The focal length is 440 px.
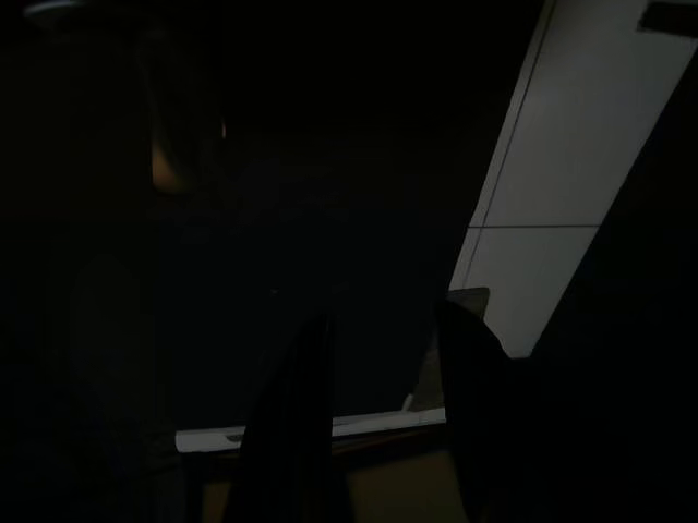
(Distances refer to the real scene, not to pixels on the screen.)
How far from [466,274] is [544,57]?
0.346 meters

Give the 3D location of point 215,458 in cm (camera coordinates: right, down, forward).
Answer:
(-28.5, 43.6, 92.9)

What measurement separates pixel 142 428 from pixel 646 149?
3.286ft

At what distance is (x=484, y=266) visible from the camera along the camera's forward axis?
0.748 meters

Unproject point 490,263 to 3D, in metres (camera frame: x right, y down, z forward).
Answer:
(0.238, 0.017, 0.747)

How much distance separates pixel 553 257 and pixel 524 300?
0.099m

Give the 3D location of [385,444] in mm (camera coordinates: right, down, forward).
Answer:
(80, 426, 977)

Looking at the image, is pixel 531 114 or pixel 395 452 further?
pixel 395 452

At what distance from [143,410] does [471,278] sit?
0.646 m

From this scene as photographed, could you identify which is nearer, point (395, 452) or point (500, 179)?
point (500, 179)

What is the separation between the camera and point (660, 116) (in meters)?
0.650

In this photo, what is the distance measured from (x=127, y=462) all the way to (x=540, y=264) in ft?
2.870

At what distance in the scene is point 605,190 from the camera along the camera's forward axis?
27.78 inches

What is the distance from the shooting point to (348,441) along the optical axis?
3.176 feet

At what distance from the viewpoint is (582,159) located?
66.3 centimetres

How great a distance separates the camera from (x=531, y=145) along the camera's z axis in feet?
2.069

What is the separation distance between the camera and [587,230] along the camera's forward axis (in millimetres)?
747

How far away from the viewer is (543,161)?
0.651 metres

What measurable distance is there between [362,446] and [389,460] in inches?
2.60

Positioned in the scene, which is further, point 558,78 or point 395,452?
point 395,452

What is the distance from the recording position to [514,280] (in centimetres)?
78.3
